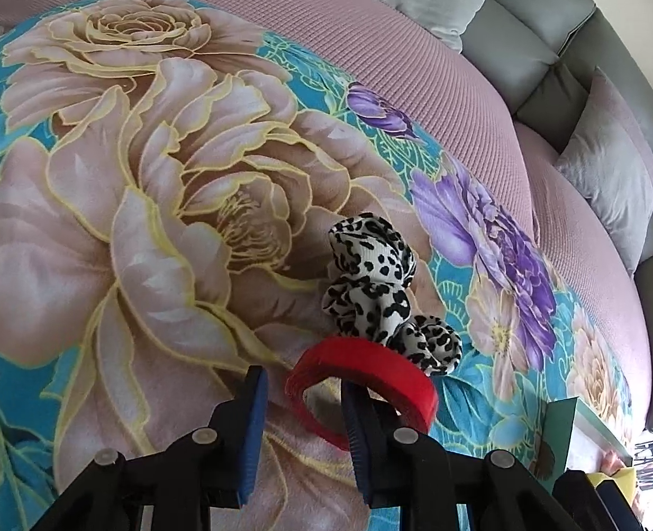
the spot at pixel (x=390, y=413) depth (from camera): 87 mm
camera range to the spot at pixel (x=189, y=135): 153 mm
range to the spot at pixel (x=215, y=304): 128 mm
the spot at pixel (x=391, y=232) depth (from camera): 137 mm
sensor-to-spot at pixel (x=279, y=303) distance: 141 mm
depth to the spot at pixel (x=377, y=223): 141 mm
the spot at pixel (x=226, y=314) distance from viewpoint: 129 mm
